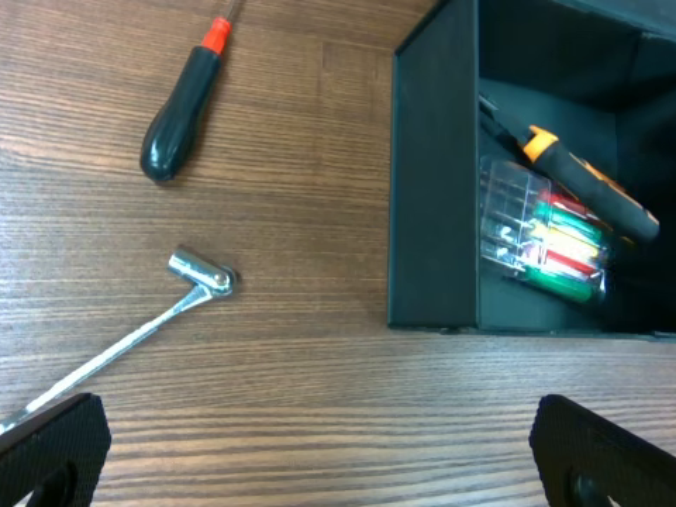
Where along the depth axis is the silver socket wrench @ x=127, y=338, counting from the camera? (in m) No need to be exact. That's 0.22m.
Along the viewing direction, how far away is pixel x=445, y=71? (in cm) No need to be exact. 24cm or so.
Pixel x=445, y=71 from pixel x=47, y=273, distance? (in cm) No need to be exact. About 23cm apart.
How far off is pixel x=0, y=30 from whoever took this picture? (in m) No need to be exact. 0.22m or so.
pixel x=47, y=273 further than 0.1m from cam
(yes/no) yes
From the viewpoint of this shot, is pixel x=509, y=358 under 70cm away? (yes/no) yes
